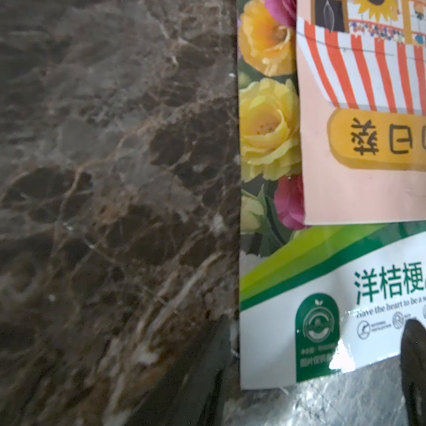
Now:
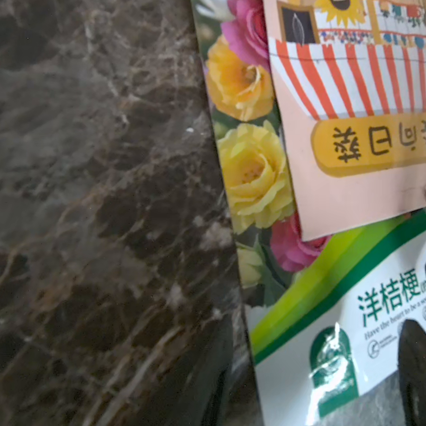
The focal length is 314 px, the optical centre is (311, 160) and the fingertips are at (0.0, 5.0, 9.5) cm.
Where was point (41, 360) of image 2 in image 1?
[103, 266]
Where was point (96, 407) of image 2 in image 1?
[149, 312]
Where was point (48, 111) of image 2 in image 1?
[108, 48]
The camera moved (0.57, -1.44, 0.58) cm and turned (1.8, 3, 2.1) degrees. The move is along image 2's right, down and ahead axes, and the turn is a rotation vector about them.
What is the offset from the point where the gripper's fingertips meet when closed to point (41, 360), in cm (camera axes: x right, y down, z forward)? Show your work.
In image 1: (103, 266)
Lens distortion: small
With the camera's turn undone = (103, 266) rotated by (-1.8, -3, -2.1) degrees = (80, 290)
Disparity in y = 290 - 360 = -70 px
Pixels from centre = 290 - 160 = 130 px
Depth = (focal length × move down - pixels from centre × move ahead) / disparity = (314 × (-1.44) - 130 × 0.58) / (-70) = (-452.16 - 75.4) / (-70) = -527.56 / (-70) = 7.5 cm
Right of the camera ≈ -6.5 cm
Down from the camera ≈ 4.5 cm
From the fingertips = (right, down, depth) - fingertips = (-6.5, 4.5, 7.5) - (0.0, 5.0, 9.5) = (-6.5, -0.5, -2.0) cm
Between the fingers? no
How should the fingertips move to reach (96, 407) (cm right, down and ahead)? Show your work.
In image 1: (149, 312)
Lens distortion: small
With the camera's turn undone = (149, 312) rotated by (-1.8, -3, -2.1) degrees = (131, 335)
Disparity in y = 335 - 407 = -72 px
Pixels from centre = 335 - 160 = 175 px
Depth = (focal length × move down - pixels from centre × move ahead) / disparity = (314 × (-1.44) - 175 × 0.58) / (-72) = (-452.16 - 101.5) / (-72) = -553.66 / (-72) = 7.7 cm
Right of the camera ≈ -5.3 cm
Down from the camera ≈ 5.7 cm
From the fingertips = (right, down, depth) - fingertips = (-5.3, 5.7, 7.7) - (0.0, 5.0, 9.5) = (-5.3, 0.7, -1.8) cm
Between the fingers? no
